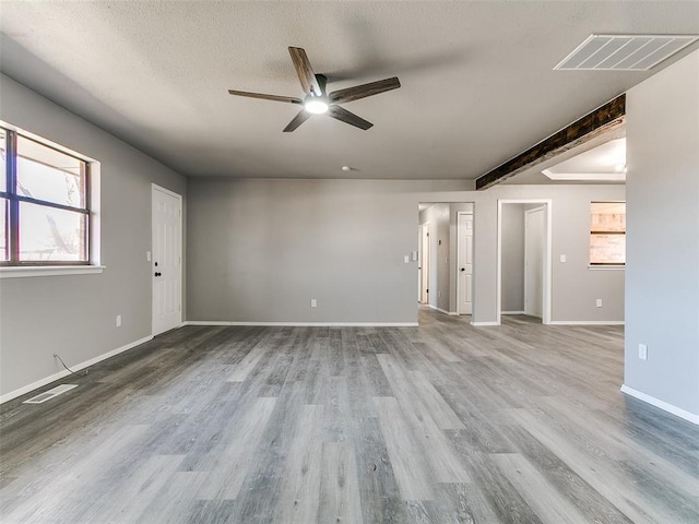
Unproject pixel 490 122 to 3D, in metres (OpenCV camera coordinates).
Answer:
(1.38, -1.36, 3.15)

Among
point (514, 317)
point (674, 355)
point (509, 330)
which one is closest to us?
point (674, 355)

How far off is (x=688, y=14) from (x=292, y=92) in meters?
2.45

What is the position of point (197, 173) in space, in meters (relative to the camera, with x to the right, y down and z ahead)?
(-2.39, -1.40, 5.07)

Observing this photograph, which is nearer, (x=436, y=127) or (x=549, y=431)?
(x=549, y=431)

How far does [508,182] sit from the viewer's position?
5.48 m

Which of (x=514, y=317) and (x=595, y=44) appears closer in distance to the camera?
(x=595, y=44)

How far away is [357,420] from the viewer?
6.97ft

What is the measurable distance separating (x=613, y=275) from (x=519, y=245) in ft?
5.43

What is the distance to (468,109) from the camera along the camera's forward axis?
112 inches

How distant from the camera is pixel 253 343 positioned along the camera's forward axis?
4.18 m

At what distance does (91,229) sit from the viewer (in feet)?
11.0

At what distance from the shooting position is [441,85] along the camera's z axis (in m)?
2.46

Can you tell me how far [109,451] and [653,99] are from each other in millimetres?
4275

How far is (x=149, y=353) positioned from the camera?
367 centimetres

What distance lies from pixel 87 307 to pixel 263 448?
8.59 feet

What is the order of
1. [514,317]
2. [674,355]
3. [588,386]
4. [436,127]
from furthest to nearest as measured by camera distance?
[514,317], [436,127], [588,386], [674,355]

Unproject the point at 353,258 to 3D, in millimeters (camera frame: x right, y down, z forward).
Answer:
(64, -64, 5398)

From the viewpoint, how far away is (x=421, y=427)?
2.04m

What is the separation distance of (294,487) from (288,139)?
321 centimetres

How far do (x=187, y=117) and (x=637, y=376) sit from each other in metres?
4.42

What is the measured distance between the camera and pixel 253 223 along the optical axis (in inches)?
212

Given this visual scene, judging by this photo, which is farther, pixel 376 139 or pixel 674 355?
pixel 376 139
